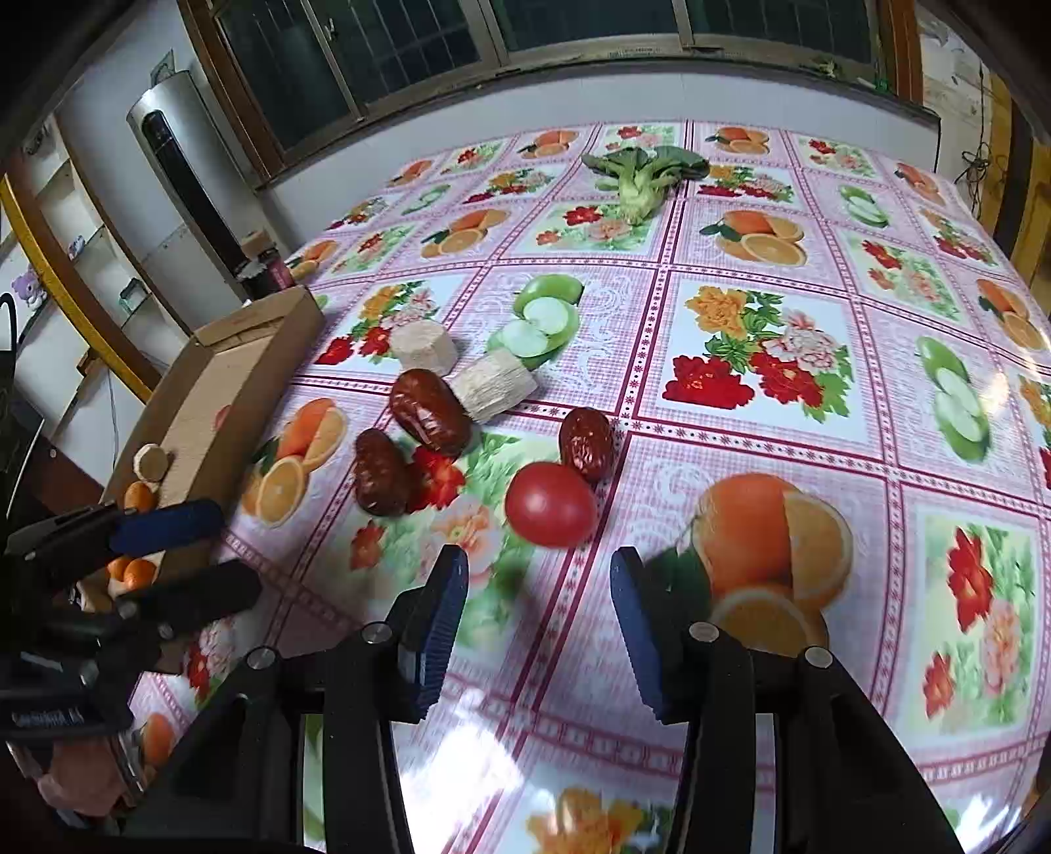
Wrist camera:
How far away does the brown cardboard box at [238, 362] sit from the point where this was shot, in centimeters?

Roughly 30.4 cm.

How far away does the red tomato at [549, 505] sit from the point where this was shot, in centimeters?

Roughly 13.0 cm.

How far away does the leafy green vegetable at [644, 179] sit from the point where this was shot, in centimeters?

Roughly 26.1 cm.

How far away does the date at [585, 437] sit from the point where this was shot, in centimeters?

Roughly 14.8 cm.

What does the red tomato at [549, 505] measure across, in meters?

Maybe 0.031 m.

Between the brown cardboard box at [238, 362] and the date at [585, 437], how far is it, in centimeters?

35.0 cm

